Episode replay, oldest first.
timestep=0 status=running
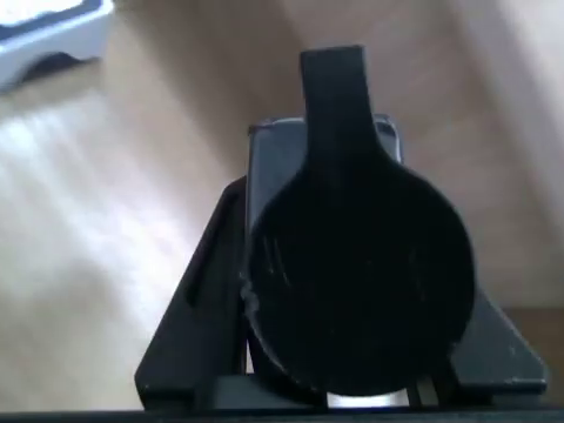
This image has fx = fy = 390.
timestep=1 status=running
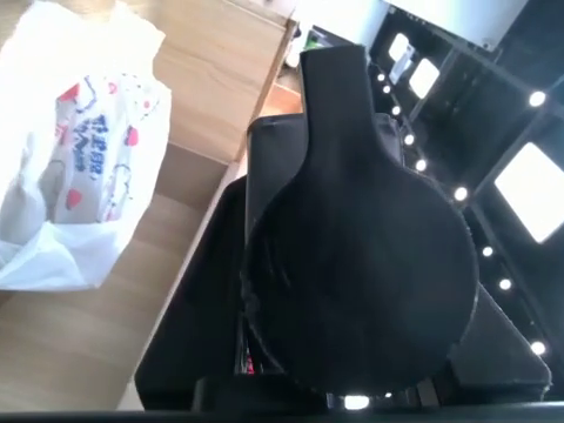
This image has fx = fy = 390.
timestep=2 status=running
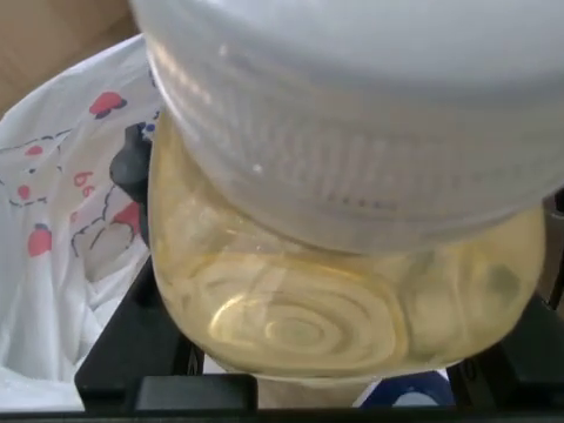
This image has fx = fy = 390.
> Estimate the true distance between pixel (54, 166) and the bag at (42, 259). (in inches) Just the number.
2.8
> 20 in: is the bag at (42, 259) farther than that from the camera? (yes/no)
No
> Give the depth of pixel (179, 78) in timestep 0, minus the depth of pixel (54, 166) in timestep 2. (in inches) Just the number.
3.9
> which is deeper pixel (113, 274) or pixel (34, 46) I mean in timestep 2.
pixel (34, 46)
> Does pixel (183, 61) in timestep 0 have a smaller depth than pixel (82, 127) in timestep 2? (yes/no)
No
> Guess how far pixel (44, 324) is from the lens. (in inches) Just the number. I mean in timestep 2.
10.4
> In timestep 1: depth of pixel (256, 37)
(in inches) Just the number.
30.5
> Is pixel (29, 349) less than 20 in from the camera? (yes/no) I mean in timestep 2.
Yes
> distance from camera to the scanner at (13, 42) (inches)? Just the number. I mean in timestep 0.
9.8
